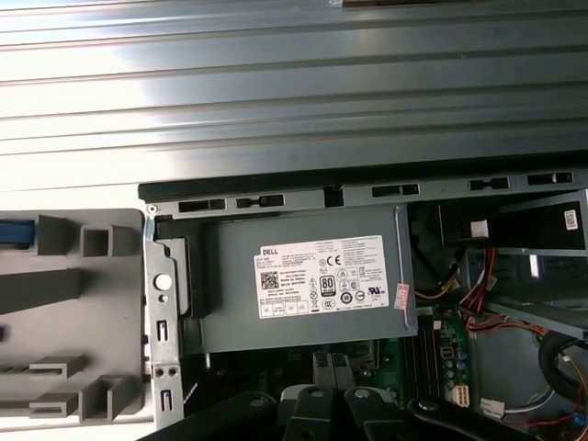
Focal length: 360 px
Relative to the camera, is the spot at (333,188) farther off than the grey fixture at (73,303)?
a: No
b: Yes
a: No
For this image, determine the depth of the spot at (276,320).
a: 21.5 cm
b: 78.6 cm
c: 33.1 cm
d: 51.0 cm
a: 21.5 cm
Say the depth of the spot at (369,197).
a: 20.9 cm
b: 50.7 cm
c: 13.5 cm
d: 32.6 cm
a: 20.9 cm
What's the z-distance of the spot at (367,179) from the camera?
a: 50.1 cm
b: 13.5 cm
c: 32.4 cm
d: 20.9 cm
d: 20.9 cm
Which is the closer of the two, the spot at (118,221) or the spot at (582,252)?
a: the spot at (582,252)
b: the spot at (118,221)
a: the spot at (582,252)
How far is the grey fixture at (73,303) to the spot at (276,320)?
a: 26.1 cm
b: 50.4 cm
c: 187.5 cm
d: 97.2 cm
a: 26.1 cm
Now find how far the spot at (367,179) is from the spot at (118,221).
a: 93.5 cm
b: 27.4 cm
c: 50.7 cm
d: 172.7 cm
b: 27.4 cm
